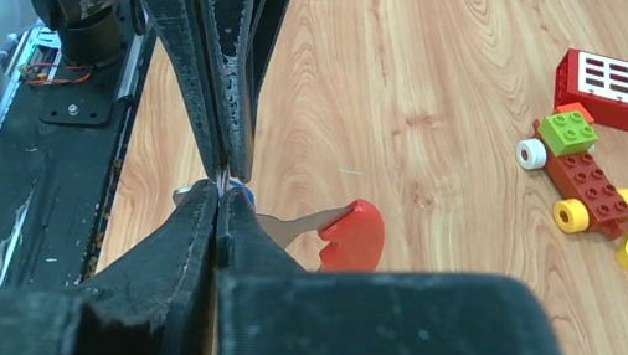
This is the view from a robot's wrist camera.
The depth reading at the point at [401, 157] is 20.4 in.
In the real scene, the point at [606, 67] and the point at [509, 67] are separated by 3.4 in, point to point.
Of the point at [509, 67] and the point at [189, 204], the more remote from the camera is the point at [509, 67].
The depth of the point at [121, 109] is 20.3 in.
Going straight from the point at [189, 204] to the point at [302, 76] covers 17.8 in.
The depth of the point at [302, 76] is 22.1 in.
